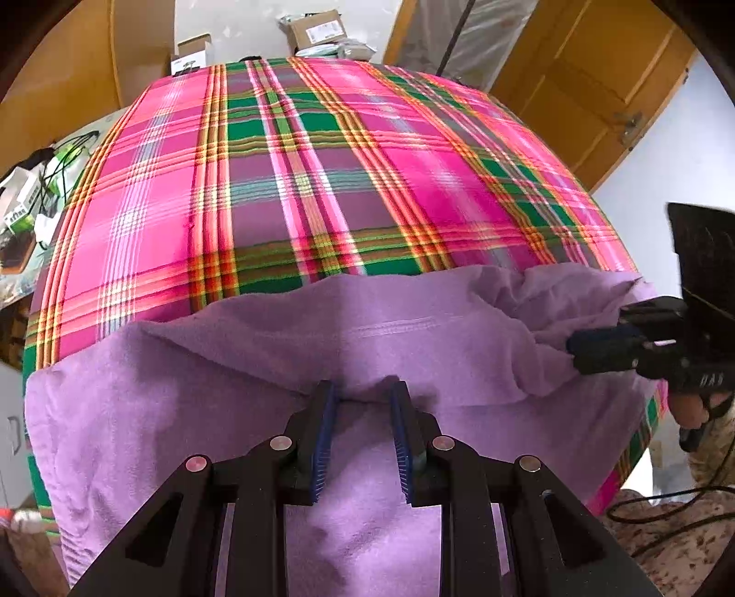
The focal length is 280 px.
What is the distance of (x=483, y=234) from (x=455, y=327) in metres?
0.116

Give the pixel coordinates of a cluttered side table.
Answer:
(27, 215)

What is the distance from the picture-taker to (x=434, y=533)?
108 millimetres

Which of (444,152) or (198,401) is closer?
(198,401)

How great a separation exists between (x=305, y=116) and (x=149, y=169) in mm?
167

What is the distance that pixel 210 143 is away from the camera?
19.8 centimetres

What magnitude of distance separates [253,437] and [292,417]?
0.095 ft

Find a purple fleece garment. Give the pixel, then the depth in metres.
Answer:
(285,362), 0.121 metres

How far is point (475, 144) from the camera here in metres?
0.299

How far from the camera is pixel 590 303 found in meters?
0.171

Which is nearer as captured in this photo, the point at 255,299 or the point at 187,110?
the point at 255,299

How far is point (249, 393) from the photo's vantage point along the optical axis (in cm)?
11.5

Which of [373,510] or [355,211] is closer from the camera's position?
[373,510]

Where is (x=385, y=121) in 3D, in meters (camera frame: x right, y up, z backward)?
(0.023, 0.220, -0.267)

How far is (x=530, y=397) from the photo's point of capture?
147 millimetres

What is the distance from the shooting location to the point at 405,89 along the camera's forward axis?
0.349 metres

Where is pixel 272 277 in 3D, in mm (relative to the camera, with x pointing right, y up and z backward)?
(-54, 22, -157)

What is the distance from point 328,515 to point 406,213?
0.200m

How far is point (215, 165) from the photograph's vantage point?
0.613ft
